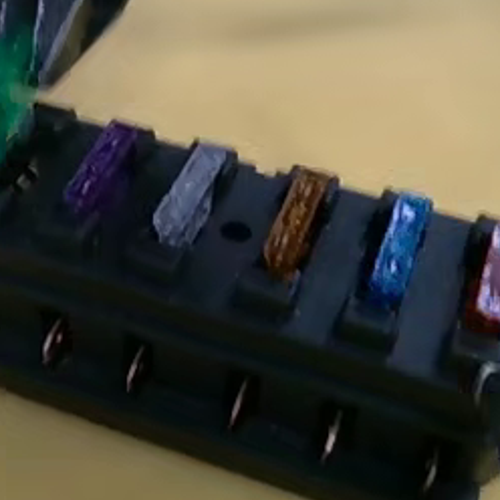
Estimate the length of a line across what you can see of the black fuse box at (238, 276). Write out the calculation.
Actual size ≈ 4.9 cm
Edges: (191, 452), (266, 176)
Size in the image = √((266 - 191)² + (452 - 176)²) = 286 px
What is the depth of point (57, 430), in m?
0.144
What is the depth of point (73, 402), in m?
0.140
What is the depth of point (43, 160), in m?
0.142
